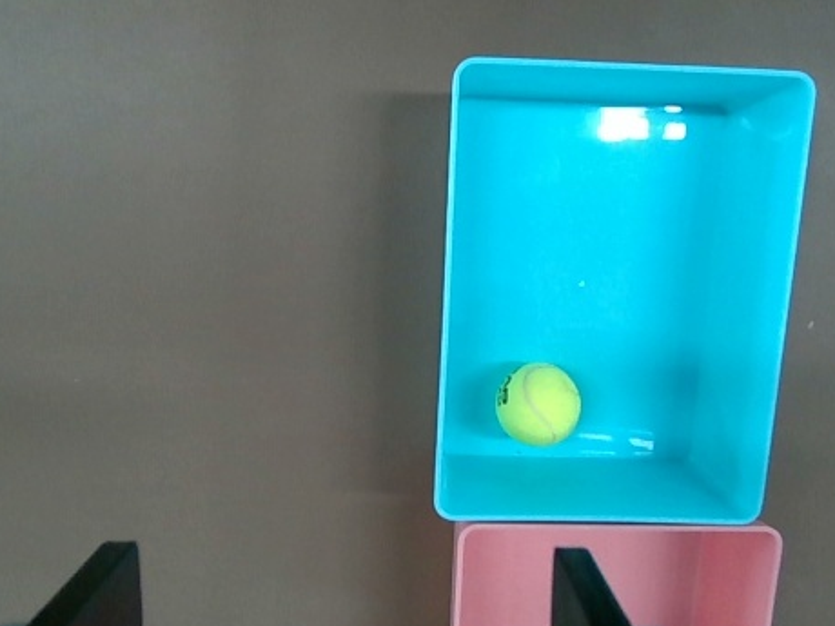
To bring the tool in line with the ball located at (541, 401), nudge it right.
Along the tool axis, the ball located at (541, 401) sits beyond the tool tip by 35.4 centimeters.
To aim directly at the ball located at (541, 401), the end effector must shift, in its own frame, down.
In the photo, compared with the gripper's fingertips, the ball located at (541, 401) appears higher.
